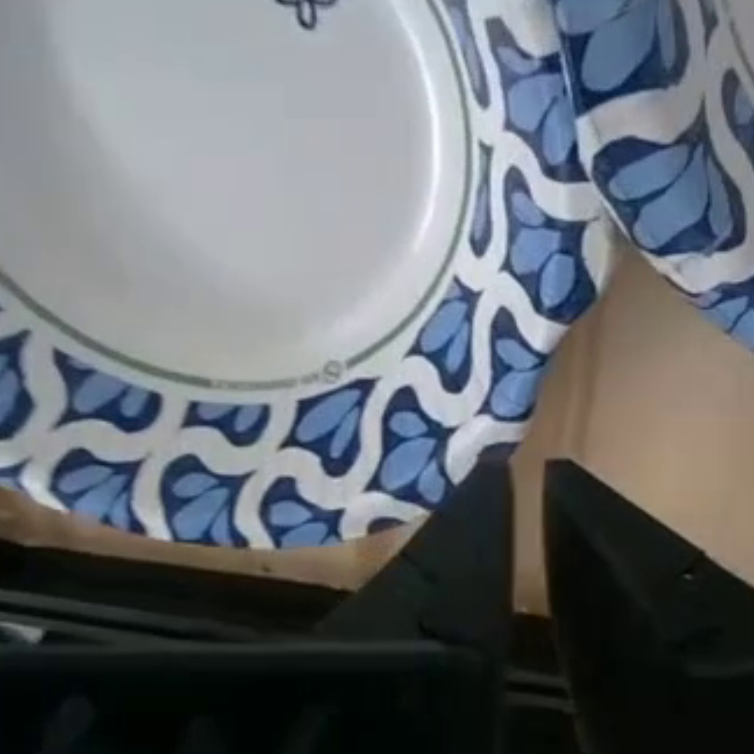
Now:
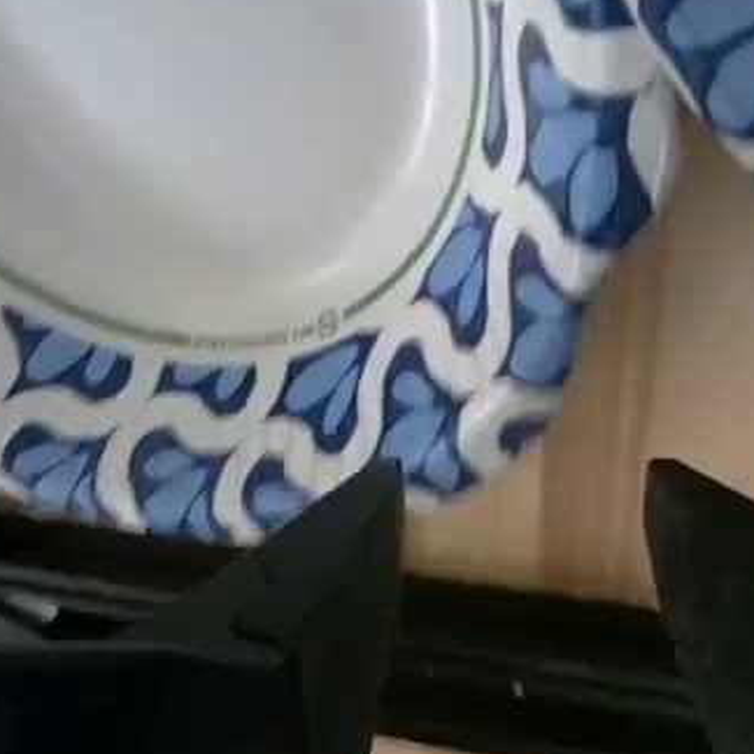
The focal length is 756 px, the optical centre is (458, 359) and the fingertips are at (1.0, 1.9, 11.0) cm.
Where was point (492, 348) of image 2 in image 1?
[475, 391]
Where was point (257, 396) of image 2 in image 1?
[271, 429]
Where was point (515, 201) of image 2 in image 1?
[496, 284]
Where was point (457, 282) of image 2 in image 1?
[445, 342]
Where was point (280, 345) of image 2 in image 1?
[290, 388]
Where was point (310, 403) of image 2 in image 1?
[318, 435]
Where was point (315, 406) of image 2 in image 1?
[322, 437]
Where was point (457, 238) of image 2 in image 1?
[444, 309]
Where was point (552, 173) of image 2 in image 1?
[527, 267]
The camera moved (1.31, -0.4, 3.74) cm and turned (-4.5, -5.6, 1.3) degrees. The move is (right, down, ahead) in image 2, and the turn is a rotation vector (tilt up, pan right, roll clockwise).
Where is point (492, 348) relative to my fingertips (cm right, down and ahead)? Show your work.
In image 1: (475, 391)
Lens distortion: small
With the camera's turn undone = (475, 391) rotated by (4.5, 5.6, -1.3) degrees = (549, 330)
Parallax in x = 549 - 492 = 57 px
Pixels from centre = 549 - 458 = 91 px
Depth = (focal length * move right - pixels from centre * move ahead) / parallax = (756 * 1.31 - 91 * 3.74) / 57 = (990.36 - 340.34) / 57 = 650.02 / 57 = 11.4 cm
Right of the camera = (x - centre x) * depth / focal length = (492 - 458) * 11.4 / 756 = 0.5 cm
Down from the camera = (y - centre y) * depth / focal length = (348 - 359) * 11.4 / 756 = -0.2 cm
Offset = (right, down, depth) - fingertips = (0.5, -0.2, 11.4) - (1.0, 1.9, 11.0) = (-0.5, -2.1, 0.4) cm
If I closed now, would that point be between the fingertips? maybe
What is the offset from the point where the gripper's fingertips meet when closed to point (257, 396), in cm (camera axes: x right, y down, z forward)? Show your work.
In image 1: (271, 429)
Lens distortion: small
With the camera's turn undone = (271, 429) rotated by (4.5, 5.6, -1.3) degrees = (349, 372)
Parallax in x = 349 - 257 = 92 px
Pixels from centre = 349 - 458 = -109 px
Depth = (focal length * move right - pixels from centre * move ahead) / parallax = (756 * 1.31 - (-109) * 3.74) / 92 = (990.36 - (-407.66)) / 92 = 1398.02 / 92 = 15.2 cm
Right of the camera = (x - centre x) * depth / focal length = (257 - 458) * 15.2 / 756 = -4.0 cm
Down from the camera = (y - centre y) * depth / focal length = (396 - 359) * 15.2 / 756 = 0.7 cm
Offset = (right, down, depth) - fingertips = (-4.0, 0.7, 15.2) - (1.0, 1.9, 11.0) = (-5.0, -1.2, 4.2) cm
If I closed now, would that point be between the fingertips? no
